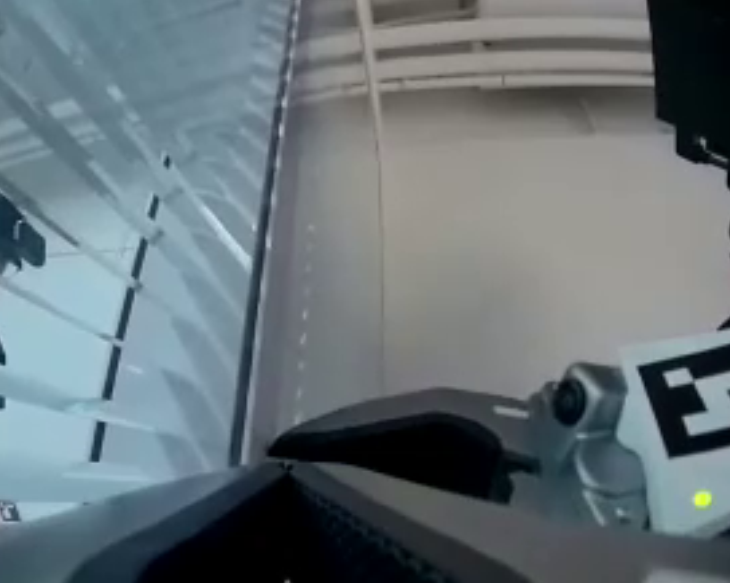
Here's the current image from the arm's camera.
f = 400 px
The z-distance from the camera to point (x=602, y=280) is 1.3 metres.
Out of point (x=468, y=157) and point (x=581, y=55), closest to the camera is point (x=581, y=55).
In camera coordinates, point (x=594, y=189) has a depth of 1.4 metres.
Of point (x=551, y=291) and point (x=546, y=95), the lower depth value goes to point (x=551, y=291).
